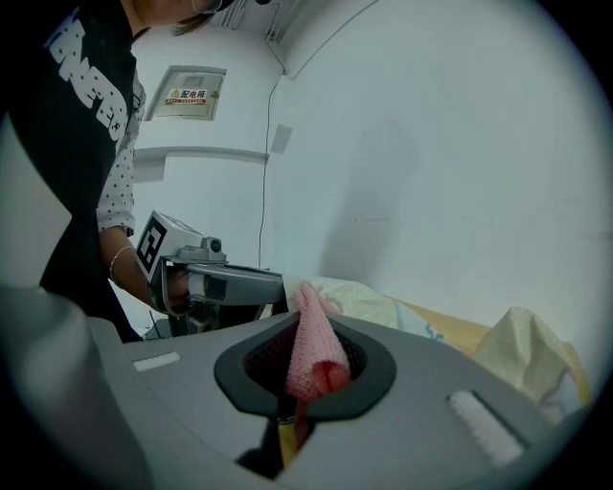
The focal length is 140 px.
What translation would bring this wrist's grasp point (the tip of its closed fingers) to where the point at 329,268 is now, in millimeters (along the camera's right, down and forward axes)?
(105, 68, 534)

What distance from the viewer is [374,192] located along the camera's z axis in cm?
43.9

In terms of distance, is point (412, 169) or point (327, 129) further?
point (327, 129)

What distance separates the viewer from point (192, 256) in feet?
0.439

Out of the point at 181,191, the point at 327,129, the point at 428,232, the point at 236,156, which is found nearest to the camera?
the point at 428,232

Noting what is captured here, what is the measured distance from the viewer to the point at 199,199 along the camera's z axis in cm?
74.1

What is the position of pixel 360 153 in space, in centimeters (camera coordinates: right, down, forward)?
(18.9, -31.7, 45.7)

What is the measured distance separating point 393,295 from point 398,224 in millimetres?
223

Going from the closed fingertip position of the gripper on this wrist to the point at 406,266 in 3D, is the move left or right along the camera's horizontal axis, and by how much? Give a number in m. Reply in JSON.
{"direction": "right", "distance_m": 0.293}

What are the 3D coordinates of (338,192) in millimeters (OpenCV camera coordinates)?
(124, -198, 565)

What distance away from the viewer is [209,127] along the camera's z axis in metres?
0.662

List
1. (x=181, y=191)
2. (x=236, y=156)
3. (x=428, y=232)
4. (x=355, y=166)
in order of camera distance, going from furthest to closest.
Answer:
1. (x=236, y=156)
2. (x=181, y=191)
3. (x=355, y=166)
4. (x=428, y=232)

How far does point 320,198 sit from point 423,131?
18.68 inches

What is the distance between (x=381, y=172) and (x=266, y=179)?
2.571 ft

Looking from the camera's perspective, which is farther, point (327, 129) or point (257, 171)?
point (257, 171)

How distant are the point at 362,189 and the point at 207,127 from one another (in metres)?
0.997

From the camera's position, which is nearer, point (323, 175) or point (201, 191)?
point (323, 175)

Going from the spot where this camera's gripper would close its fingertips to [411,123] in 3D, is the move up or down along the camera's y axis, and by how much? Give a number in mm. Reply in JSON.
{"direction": "up", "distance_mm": 392}

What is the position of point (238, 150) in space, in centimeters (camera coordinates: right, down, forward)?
(-44.6, -58.7, 79.2)

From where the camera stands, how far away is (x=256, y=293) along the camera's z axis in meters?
0.125

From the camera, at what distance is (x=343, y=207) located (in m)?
0.553

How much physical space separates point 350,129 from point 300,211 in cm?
47.7

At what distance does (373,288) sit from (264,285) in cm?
45.2

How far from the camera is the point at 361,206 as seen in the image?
0.483 m

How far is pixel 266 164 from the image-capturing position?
0.925 metres

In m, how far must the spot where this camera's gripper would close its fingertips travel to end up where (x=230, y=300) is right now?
0.066

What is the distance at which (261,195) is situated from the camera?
37.16 inches
